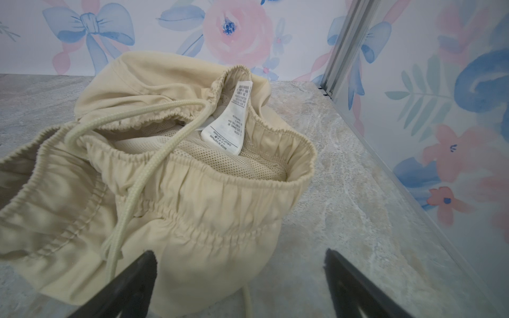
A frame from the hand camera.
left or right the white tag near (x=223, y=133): Left.
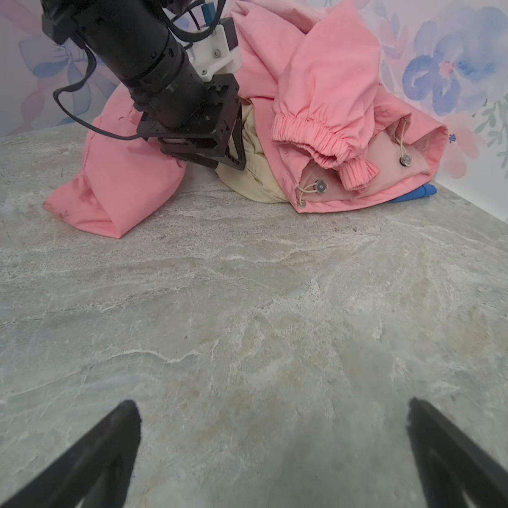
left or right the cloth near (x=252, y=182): Left.
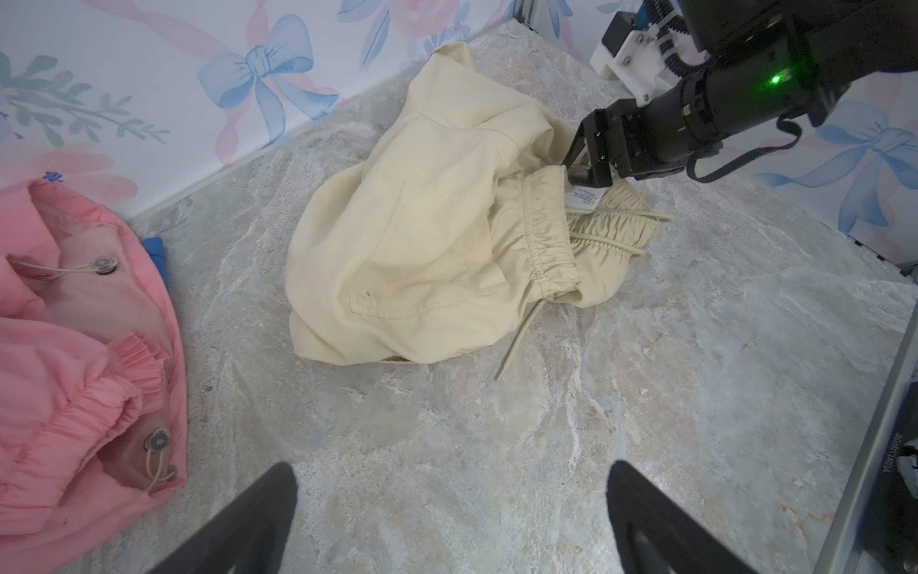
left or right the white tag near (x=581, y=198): Right.
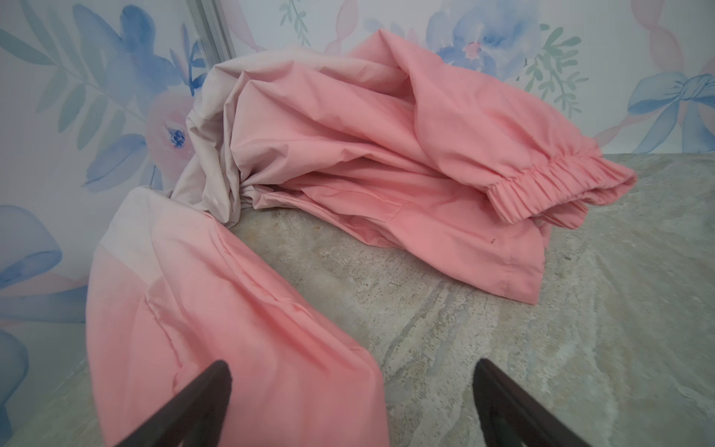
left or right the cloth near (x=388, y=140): Right.
